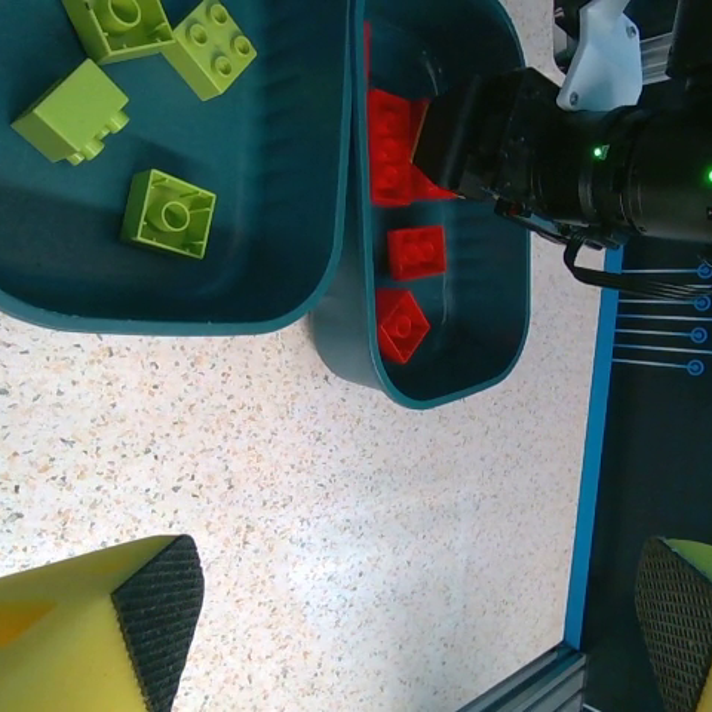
The overall length of the small lime-green lego seen at [66, 125] works out to 41 mm.
Measured from the camera, the small lime-green lego seen at [66, 125] is 215 mm away.
The camera sees the green lego seen at [168, 215] at a depth of 264 mm.
